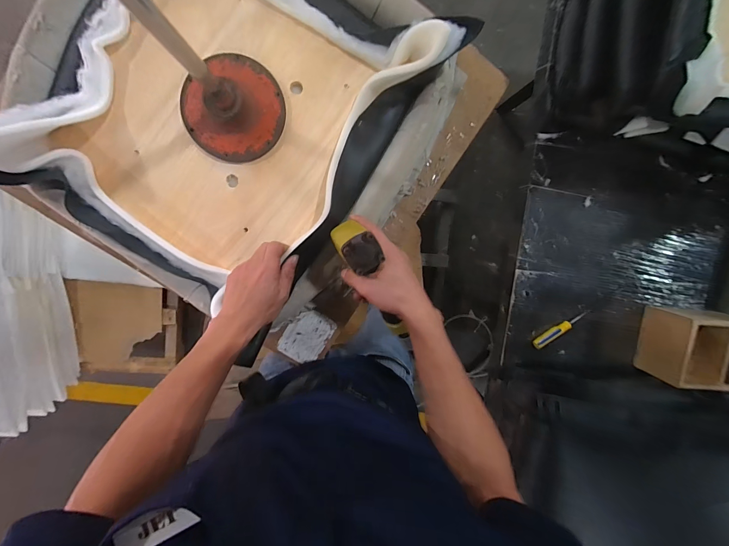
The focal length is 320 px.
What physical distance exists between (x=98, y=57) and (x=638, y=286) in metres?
1.41

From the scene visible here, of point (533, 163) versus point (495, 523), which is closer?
point (495, 523)

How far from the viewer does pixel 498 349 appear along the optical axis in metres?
0.97

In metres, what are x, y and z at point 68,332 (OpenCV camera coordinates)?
(-1.320, 0.263, 1.417)

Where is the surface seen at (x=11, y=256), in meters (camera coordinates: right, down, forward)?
(-1.267, -0.059, 1.138)

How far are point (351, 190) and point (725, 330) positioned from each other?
3.916ft

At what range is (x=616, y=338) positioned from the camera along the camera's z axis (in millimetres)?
1039

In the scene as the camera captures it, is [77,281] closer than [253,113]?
No

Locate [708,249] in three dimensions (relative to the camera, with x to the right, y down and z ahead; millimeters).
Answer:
(1102, -76, 1018)

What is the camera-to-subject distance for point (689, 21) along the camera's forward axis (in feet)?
1.82

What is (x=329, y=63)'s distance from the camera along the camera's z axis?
18.91 inches

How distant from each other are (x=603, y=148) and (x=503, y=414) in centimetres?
74.3

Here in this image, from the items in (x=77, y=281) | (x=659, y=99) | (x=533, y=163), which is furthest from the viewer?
(x=77, y=281)

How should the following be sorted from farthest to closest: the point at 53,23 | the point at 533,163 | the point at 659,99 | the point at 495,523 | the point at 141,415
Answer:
the point at 533,163 > the point at 659,99 > the point at 53,23 > the point at 141,415 > the point at 495,523

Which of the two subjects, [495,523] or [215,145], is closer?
[495,523]

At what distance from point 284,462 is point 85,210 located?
1.474 ft

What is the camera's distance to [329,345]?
59.7 centimetres

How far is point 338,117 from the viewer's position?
48.8 centimetres

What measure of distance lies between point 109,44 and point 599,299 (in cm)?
127.1

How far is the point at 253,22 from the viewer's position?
1.527 ft

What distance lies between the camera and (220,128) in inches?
18.25

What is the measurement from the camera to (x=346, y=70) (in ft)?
1.58

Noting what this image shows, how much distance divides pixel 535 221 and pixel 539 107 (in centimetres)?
30.4
